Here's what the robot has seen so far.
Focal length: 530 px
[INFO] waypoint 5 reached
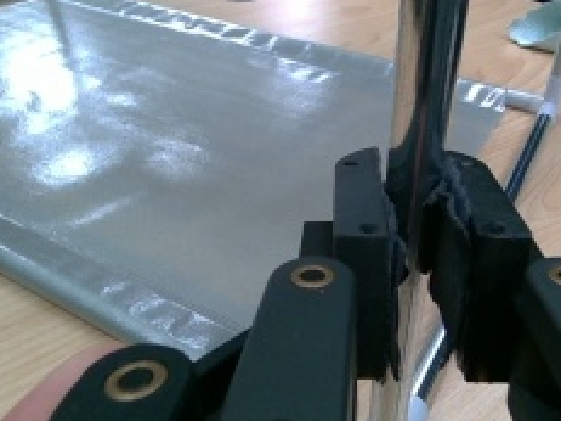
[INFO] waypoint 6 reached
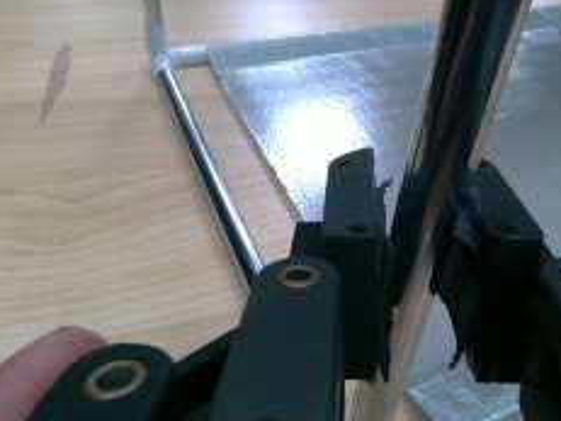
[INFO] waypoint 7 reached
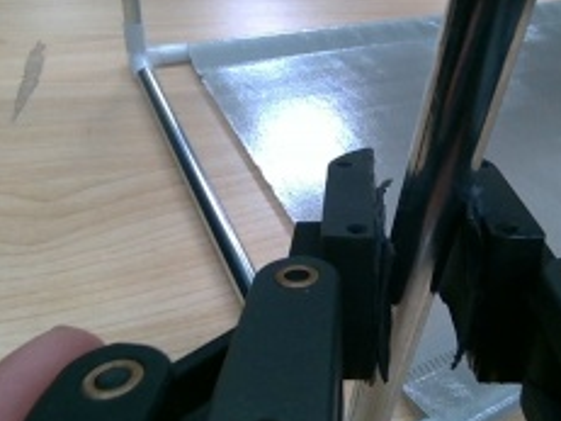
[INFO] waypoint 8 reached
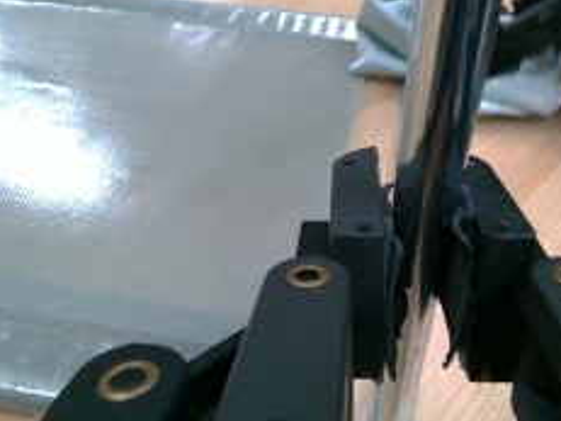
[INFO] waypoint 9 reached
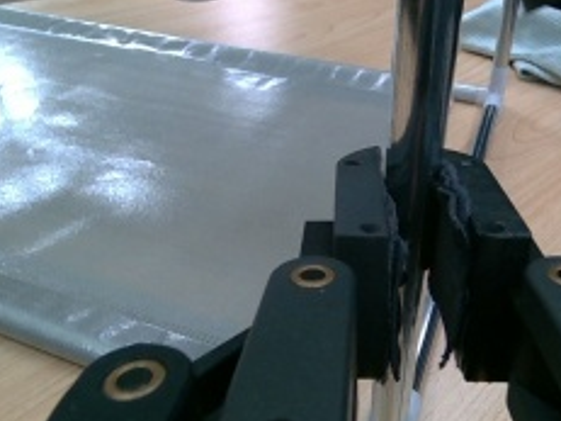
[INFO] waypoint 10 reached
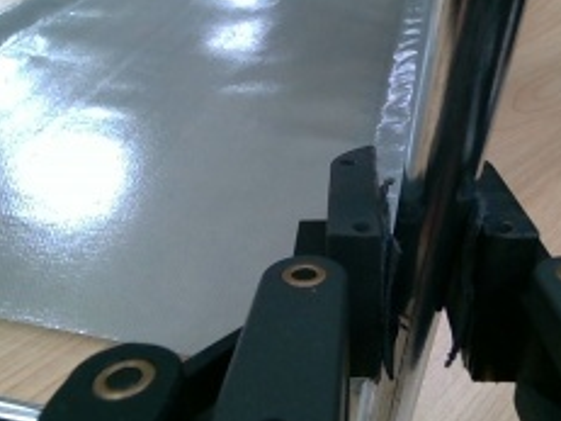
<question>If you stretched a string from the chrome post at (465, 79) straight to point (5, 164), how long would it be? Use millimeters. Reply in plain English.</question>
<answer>Just about 227 millimetres.</answer>
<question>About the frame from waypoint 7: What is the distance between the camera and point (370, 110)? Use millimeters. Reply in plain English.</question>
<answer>Close to 294 millimetres.</answer>
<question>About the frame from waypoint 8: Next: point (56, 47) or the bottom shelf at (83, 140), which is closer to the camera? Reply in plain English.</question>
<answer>The bottom shelf at (83, 140), by the look of it.</answer>
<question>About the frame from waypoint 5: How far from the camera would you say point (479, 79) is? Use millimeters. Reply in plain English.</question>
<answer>About 363 millimetres.</answer>
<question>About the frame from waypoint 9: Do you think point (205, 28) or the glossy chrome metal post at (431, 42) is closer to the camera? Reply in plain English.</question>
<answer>The glossy chrome metal post at (431, 42) sits closer.</answer>
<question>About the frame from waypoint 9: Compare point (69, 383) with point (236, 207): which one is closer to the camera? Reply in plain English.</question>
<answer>Point (69, 383), by the look of it.</answer>
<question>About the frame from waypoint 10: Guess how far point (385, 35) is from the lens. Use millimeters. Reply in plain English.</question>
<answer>It's roughly 347 millimetres from the lens.</answer>
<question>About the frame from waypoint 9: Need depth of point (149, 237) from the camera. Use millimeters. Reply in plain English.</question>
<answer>Its depth is about 245 millimetres.</answer>
